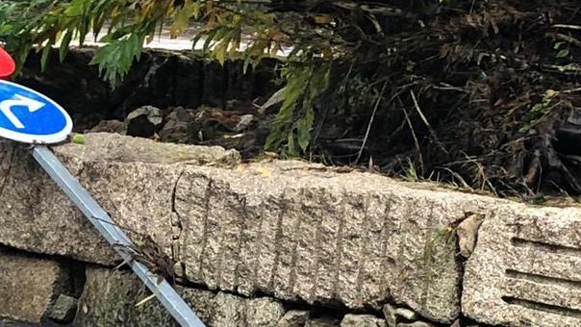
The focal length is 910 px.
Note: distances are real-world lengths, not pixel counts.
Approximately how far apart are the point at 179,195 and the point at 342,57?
170 centimetres

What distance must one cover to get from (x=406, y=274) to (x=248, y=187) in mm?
945

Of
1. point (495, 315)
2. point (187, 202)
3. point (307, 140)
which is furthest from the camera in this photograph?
point (307, 140)

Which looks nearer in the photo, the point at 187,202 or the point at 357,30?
the point at 187,202

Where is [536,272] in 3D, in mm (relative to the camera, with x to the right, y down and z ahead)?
(996, 443, 3680)

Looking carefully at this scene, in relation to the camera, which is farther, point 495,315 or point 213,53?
point 213,53

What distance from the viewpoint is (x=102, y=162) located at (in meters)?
4.99

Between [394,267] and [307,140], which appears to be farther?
[307,140]

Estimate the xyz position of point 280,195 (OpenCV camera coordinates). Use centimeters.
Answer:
(-5, 15, 435)

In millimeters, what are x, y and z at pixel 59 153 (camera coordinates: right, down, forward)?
(-1303, -57, 5194)

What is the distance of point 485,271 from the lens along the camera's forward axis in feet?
12.4

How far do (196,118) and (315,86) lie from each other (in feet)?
4.95

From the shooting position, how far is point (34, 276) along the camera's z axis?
5.30 meters

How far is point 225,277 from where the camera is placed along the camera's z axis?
4.55 metres

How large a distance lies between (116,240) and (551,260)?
2.20 m

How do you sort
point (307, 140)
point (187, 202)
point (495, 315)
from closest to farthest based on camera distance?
1. point (495, 315)
2. point (187, 202)
3. point (307, 140)

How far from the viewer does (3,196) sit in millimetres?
5371

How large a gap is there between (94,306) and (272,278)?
3.99 ft

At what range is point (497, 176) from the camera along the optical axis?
4.62 metres

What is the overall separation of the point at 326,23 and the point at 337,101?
516mm

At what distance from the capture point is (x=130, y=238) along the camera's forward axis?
4.80 meters

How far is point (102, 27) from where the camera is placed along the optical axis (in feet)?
20.5

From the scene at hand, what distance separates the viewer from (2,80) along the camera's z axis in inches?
213
